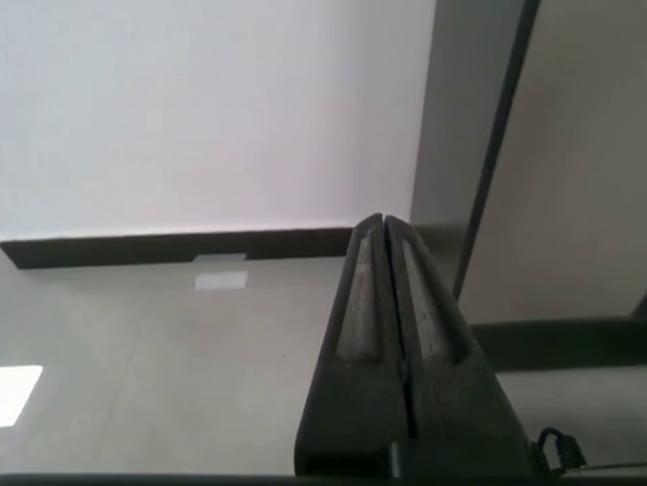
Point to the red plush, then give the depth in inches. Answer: No red plush in view
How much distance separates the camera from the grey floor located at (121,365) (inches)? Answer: About 25.4 in
